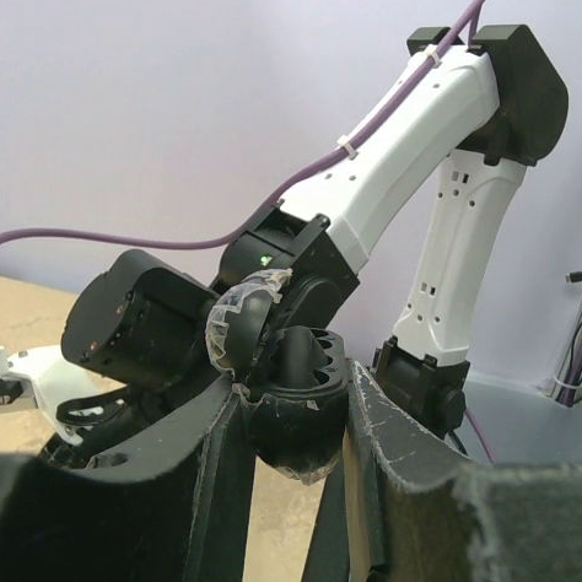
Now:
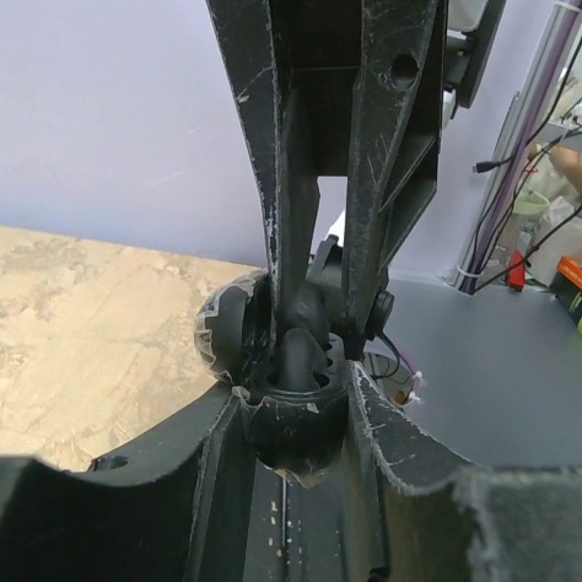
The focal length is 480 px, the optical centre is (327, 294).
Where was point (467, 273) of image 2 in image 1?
[564, 383]
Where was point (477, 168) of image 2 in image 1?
[570, 278]
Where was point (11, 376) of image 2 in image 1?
hidden
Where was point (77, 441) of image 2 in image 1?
hidden
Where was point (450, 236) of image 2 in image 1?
[545, 344]
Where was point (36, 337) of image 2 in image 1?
hidden
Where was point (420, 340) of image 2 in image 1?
[508, 446]
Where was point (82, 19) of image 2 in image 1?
[227, 153]
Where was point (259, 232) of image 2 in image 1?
[355, 330]
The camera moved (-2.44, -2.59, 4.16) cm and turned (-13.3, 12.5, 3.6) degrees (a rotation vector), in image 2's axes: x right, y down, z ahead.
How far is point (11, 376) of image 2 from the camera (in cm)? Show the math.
Match in image 1: hidden, so can't triangulate
Estimated depth ≈ 43.5 cm
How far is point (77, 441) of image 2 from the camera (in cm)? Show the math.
Match in image 1: hidden, so can't triangulate
Estimated depth ≈ 39.0 cm
